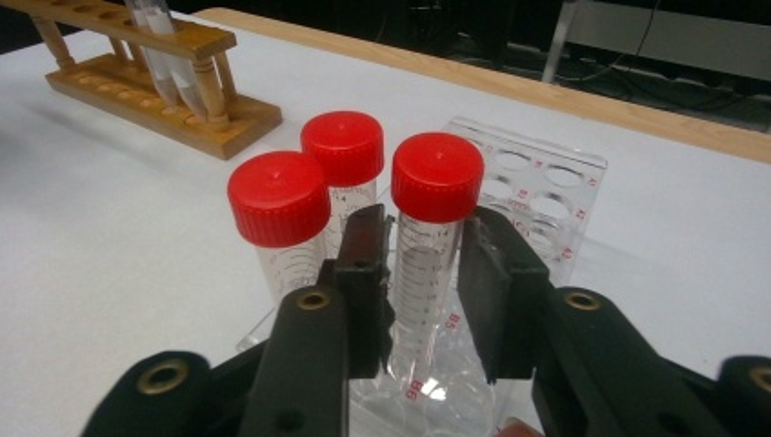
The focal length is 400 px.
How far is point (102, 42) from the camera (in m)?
0.480
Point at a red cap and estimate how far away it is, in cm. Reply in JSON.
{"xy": [277, 186], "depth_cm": 8.2}
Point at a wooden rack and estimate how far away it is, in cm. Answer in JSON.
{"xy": [108, 81], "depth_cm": 37.1}
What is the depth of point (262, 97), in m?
0.379
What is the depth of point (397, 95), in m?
0.382
